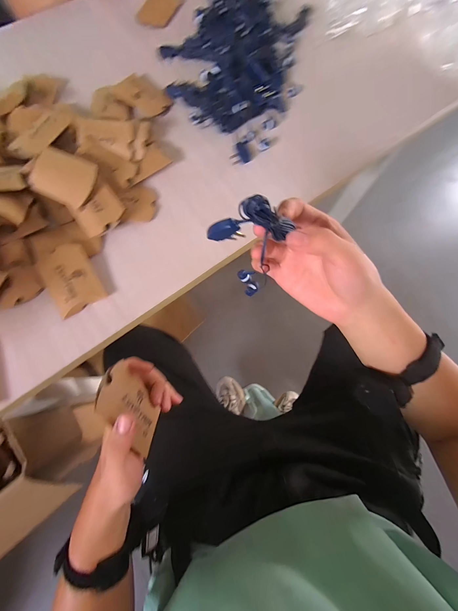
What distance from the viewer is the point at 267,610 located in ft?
0.782

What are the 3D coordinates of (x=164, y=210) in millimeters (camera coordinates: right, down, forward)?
(-93, -137, 367)

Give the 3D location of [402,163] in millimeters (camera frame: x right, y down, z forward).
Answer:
(1002, -820, 1463)

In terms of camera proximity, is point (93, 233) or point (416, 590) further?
point (93, 233)

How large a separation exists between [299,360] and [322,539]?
0.750 meters

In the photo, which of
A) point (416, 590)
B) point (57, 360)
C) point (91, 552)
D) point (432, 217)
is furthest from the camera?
point (432, 217)

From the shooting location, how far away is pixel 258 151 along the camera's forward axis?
0.391 metres

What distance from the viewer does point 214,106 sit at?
0.397 metres

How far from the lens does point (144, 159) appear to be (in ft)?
1.201

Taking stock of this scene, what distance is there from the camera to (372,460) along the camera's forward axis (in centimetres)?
42.6

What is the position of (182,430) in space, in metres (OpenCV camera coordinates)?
(-0.086, 0.230, 0.468)

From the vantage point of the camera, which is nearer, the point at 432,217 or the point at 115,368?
the point at 115,368

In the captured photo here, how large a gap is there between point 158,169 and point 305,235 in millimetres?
280

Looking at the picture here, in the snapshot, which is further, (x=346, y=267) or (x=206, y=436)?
(x=206, y=436)

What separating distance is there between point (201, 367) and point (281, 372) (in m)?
0.323

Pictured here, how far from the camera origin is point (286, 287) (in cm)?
27.7

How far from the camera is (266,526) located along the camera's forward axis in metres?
0.339

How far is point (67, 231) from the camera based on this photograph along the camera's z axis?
13.23 inches

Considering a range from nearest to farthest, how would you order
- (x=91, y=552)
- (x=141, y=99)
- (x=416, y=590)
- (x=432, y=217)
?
(x=416, y=590) < (x=91, y=552) < (x=141, y=99) < (x=432, y=217)

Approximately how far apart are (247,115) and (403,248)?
105.6cm

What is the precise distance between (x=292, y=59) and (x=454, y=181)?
4.493ft

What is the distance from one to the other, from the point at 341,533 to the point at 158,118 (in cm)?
59.9

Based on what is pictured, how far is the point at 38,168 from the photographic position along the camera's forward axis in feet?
1.066
